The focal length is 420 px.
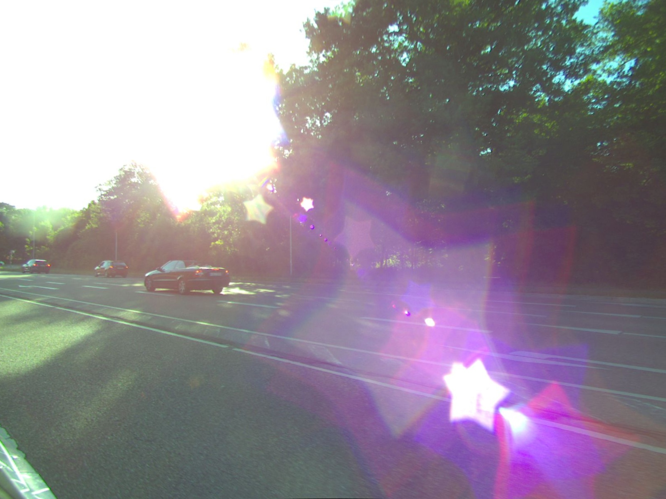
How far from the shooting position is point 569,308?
463 inches

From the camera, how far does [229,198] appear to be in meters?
33.4

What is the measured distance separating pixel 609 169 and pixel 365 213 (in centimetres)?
1641

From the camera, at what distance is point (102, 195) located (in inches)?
2179

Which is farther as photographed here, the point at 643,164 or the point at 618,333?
the point at 643,164

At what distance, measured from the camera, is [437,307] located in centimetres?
1201

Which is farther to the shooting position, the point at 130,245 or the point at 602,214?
the point at 130,245

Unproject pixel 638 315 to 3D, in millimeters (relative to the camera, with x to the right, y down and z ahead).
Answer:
(7589, 1587, 10252)

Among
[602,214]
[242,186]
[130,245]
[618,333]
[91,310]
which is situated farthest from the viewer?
[130,245]

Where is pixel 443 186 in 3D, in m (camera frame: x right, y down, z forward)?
(4.69, -2.61, 17.64)

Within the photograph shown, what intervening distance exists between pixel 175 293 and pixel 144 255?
36656 mm

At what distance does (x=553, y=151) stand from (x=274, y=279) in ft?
59.5

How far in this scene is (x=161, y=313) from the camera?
10.8 metres

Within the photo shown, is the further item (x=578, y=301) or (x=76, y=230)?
(x=76, y=230)

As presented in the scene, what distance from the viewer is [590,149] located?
2236cm

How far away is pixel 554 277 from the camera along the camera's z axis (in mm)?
21596

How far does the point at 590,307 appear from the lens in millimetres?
12098

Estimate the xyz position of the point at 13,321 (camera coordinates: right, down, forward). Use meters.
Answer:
(-7.34, 1.61, 9.61)

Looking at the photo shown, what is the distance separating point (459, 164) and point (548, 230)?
17.8 ft

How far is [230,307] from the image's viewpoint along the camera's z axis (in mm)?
11719

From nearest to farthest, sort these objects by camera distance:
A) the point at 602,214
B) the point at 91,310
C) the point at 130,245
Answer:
the point at 91,310 < the point at 602,214 < the point at 130,245

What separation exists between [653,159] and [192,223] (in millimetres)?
42797

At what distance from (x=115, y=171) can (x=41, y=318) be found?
53.4 m
